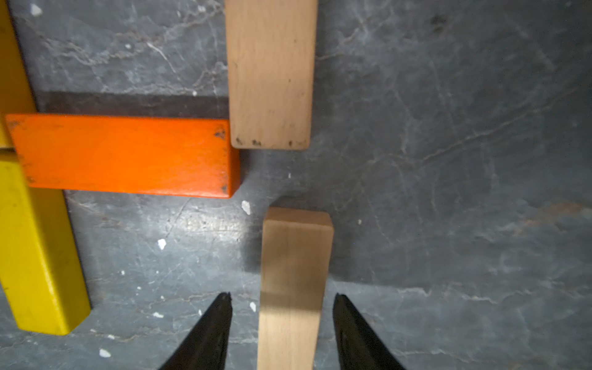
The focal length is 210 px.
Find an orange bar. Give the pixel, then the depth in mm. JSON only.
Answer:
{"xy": [125, 156], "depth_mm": 83}

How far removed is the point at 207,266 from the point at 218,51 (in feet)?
0.315

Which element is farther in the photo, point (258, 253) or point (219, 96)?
point (258, 253)

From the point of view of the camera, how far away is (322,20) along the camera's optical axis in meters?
0.076

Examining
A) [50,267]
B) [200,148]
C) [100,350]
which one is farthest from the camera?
[100,350]

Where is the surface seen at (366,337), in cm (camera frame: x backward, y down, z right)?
(-6.7, 4.6, 2.6)

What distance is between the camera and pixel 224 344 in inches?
3.33

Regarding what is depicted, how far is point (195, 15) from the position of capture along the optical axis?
0.079m

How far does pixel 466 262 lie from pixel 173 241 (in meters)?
0.147

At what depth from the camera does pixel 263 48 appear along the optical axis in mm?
67

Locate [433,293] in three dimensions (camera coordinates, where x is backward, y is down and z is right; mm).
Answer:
(-107, 52, 77)

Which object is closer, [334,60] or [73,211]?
[334,60]

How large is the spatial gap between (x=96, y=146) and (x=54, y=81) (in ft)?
0.124

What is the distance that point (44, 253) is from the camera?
10.0cm

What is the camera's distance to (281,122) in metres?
0.074

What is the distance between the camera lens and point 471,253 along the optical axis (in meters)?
0.099

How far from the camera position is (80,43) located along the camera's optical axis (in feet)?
0.277

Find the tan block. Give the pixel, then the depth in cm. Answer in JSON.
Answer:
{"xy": [294, 272], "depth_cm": 9.0}
